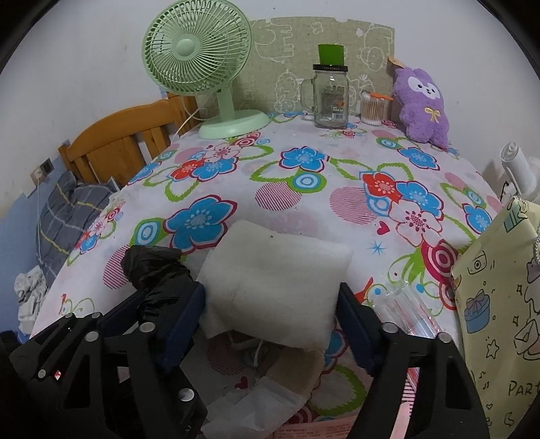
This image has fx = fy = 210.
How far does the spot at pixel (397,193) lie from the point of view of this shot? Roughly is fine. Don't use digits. Nine inches
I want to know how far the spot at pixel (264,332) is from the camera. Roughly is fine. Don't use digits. Four inches
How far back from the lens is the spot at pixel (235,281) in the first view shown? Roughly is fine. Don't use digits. Four inches
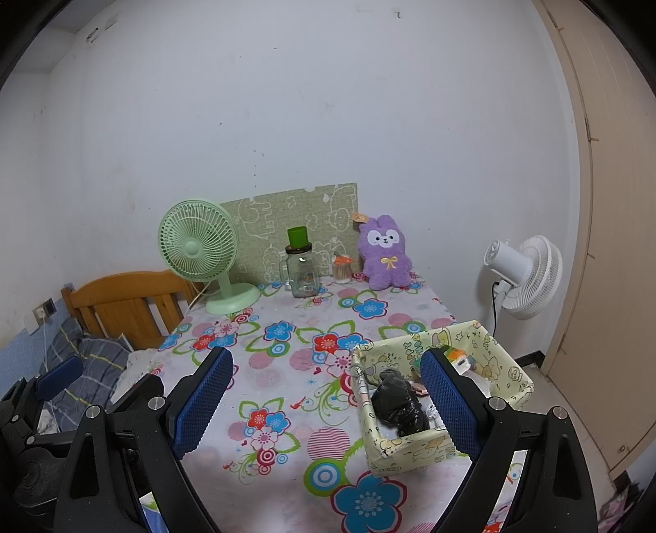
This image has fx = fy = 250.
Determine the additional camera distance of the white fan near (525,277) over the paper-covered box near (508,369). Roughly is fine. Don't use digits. Fifteen inches
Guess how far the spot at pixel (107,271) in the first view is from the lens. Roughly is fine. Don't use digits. Seven inches
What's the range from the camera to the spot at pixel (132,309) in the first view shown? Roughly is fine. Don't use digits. Four inches
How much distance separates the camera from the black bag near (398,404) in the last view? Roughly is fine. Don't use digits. Ten inches
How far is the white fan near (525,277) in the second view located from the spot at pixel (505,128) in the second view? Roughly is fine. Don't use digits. Twenty-one inches
